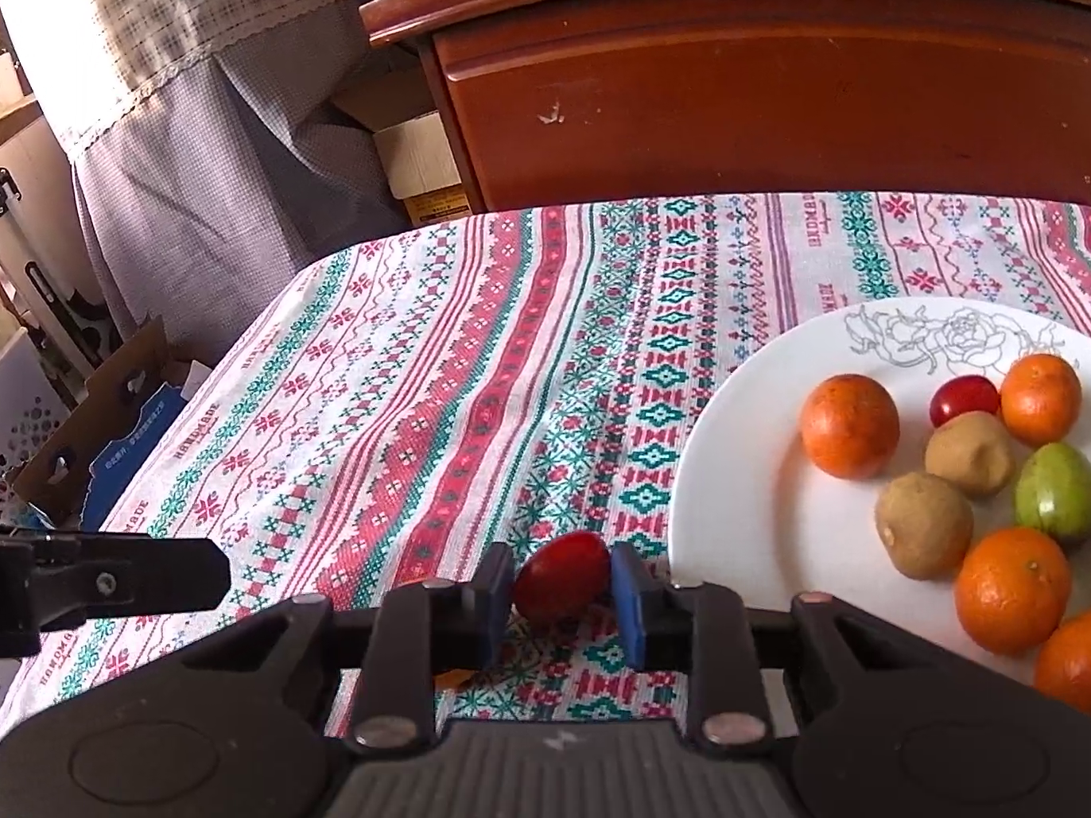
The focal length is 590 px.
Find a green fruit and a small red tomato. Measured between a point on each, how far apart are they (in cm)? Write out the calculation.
Green fruit: pixel (1059, 488), depth ~ 11.5 cm
Small red tomato: pixel (564, 574), depth ~ 14.1 cm
Gap in the image plane ~ 13.3 cm
Depth gap = 14.1 - 11.5 = 2.6 cm
Distance = sqrt(gap in the image plane**2 + depth gap**2) = sqrt(13.3**2 + 2.6**2) = 13.6 cm
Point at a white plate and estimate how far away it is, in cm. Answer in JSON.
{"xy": [759, 524], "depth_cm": 15.8}
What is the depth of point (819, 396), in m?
0.163
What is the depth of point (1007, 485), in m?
0.136
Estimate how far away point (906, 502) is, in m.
0.132
